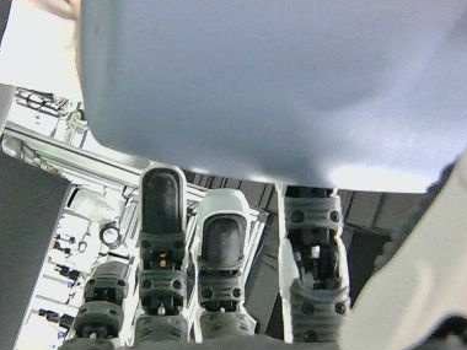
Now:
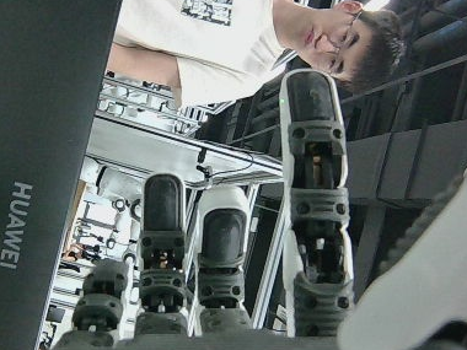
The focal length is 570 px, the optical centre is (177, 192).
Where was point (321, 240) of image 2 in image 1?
moved
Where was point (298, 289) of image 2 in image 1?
moved
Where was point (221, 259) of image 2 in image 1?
moved
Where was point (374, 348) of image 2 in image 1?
on the gripper
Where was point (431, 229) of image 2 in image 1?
on the gripper
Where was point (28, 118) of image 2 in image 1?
out of view
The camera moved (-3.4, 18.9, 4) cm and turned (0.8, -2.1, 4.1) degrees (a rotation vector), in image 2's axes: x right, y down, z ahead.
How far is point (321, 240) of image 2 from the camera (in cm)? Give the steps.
Same point in image 1: it moved, so can't triangulate
Depth by eye ~ 17.1 cm
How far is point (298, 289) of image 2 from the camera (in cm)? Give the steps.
Same point in image 1: it moved, so can't triangulate
Depth by eye ~ 17.3 cm
